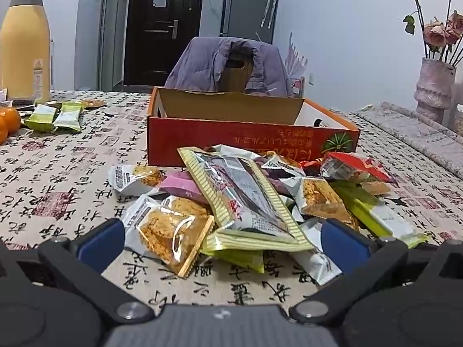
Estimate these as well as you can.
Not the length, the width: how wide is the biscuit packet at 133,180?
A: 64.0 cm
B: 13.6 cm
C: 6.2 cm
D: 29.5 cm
C
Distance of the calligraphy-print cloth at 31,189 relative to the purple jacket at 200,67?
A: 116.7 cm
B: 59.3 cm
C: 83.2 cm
A
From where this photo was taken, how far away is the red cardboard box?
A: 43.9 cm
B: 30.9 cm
A
